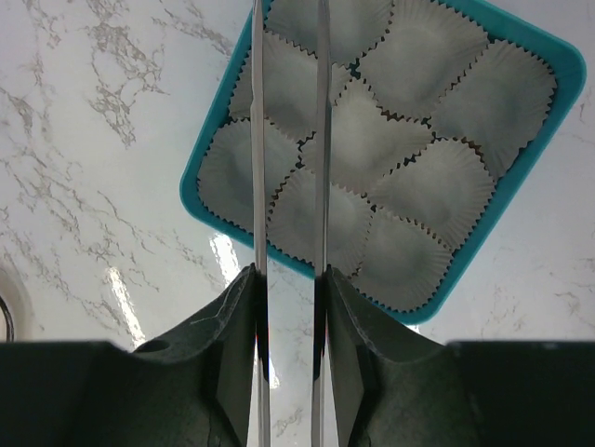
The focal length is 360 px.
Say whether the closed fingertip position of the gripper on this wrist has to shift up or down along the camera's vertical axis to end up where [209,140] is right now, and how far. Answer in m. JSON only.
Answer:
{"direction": "up", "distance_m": 0.078}

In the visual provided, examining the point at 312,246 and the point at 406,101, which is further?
the point at 312,246

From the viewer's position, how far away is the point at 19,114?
0.974 ft

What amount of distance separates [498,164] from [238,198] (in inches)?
7.18

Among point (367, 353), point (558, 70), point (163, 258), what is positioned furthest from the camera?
point (163, 258)

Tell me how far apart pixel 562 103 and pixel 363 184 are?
0.400 ft

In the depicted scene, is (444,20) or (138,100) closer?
(444,20)

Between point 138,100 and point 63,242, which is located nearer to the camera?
point 138,100

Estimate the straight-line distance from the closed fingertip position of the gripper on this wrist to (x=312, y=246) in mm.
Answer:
125

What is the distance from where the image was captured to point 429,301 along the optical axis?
0.243 meters

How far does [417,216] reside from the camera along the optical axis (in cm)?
24.2

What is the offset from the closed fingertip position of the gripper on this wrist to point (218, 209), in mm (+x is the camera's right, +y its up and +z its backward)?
(-54, 32, -115)

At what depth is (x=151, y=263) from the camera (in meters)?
0.308

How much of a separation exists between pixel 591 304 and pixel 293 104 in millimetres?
264

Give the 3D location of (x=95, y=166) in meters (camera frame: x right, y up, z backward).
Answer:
(-0.165, 0.048, -0.297)

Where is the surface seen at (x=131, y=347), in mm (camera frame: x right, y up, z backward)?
(-149, -112, -328)

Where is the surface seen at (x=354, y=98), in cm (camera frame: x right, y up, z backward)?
(3.8, 8.2, -23.6)

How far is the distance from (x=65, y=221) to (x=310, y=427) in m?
0.279

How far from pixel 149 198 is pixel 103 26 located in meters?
0.134

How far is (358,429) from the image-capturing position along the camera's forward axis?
71 millimetres

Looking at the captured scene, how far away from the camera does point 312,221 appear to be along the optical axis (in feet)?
0.918

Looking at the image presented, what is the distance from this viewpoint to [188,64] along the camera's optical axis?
0.272 metres

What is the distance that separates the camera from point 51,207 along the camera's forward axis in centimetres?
31.0

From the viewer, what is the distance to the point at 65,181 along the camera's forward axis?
0.304 metres

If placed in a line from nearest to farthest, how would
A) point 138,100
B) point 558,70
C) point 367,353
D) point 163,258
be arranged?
point 367,353, point 558,70, point 138,100, point 163,258

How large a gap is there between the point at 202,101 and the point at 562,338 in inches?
13.00

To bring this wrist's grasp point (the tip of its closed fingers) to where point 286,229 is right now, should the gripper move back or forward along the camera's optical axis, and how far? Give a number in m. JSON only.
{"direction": "forward", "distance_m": 0.123}
